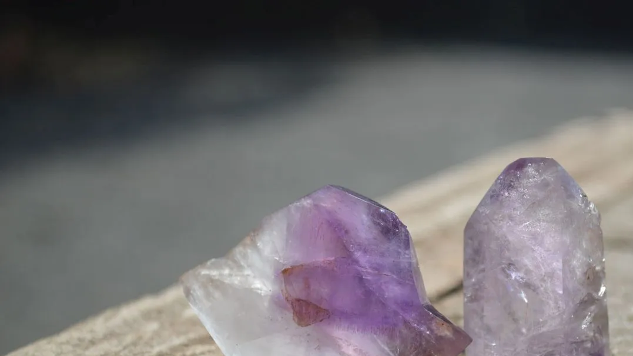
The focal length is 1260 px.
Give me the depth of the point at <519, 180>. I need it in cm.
Maybe 22.7cm.
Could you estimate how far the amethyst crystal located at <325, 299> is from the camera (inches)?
Close to 8.9in.
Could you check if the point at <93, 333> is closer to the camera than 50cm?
Yes.
